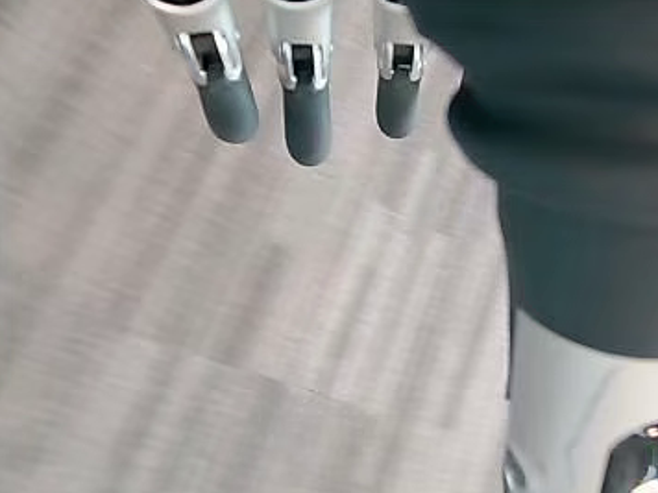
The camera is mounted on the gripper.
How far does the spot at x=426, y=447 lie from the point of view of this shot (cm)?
75.4 centimeters
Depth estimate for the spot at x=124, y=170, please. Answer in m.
0.582 meters
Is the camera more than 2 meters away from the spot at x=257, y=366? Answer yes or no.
no
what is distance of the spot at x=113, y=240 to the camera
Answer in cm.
57.5 centimeters
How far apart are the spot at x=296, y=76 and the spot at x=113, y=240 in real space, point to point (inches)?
17.3 inches
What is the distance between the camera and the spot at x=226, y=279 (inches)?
24.8 inches
